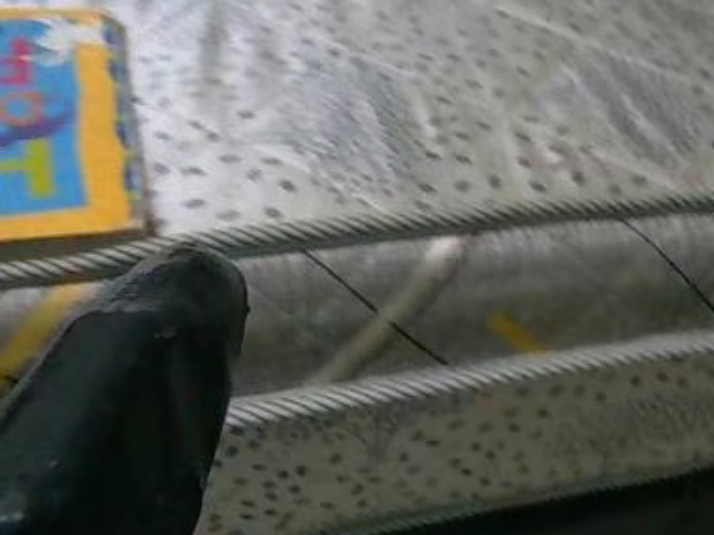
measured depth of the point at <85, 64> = 37.8cm
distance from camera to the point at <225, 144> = 35.0cm
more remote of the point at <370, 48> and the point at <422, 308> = the point at <370, 48>
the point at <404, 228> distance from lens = 31.8cm
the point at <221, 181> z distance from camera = 33.1cm
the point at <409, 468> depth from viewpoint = 37.8cm
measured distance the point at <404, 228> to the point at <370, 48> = 14.5cm
